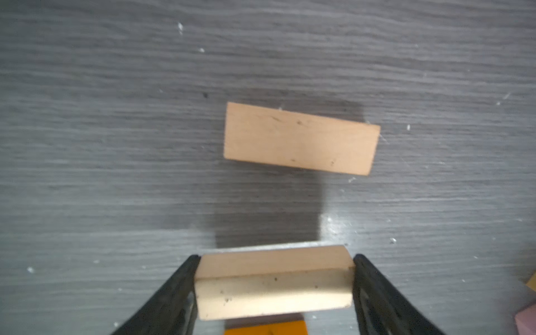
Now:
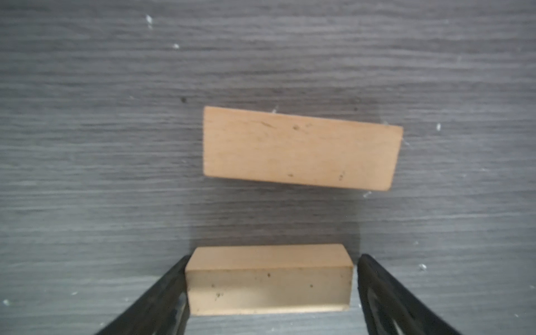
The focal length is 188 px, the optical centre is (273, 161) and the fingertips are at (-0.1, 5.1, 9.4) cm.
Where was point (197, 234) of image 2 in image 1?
[210, 209]
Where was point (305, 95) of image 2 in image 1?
[305, 97]
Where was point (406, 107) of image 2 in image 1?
[384, 111]
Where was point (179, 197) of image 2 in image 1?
[196, 177]
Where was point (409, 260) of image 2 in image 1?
[383, 234]
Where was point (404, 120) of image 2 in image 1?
[382, 121]
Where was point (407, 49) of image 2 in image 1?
[386, 65]
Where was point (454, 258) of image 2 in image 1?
[417, 233]
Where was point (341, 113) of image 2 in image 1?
[333, 112]
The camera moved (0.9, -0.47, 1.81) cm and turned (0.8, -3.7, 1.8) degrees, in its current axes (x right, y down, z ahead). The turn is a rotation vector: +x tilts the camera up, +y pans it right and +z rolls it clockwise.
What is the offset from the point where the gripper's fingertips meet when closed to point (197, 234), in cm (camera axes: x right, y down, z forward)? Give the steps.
Same point in image 1: (210, 209)
Lens distortion: small
Without the rotation = (210, 209) rotated by (-0.8, 3.7, -1.8) degrees = (225, 213)
Shift in x = 225 - 197 = 28 px
Pixels from centre = 225 - 273 = -48 px
Depth = (focal length · move right - pixels from centre · move ahead) / shift = (188 · 0.9 - (-48) · 1.81) / 28 = (169.2 - (-86.88)) / 28 = 256.08 / 28 = 9.1 cm
Right of the camera ≈ -3.7 cm
Down from the camera ≈ 3.3 cm
From the fingertips = (right, down, depth) - fingertips = (-3.7, 3.3, 9.1) - (-0.1, 5.1, 9.4) = (-3.6, -1.8, -0.3) cm
Between the fingers? maybe
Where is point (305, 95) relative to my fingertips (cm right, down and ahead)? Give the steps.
Same point in image 1: (305, 97)
Lens distortion: small, but non-square pixels can throw off triangulation
Depth ≈ 8.1 cm
Right of the camera ≈ 1.4 cm
Down from the camera ≈ -2.6 cm
From the fingertips = (right, down, depth) - fingertips = (1.4, -2.6, 8.1) - (-0.1, 5.1, 9.4) = (1.5, -7.7, -1.3) cm
Between the fingers? no
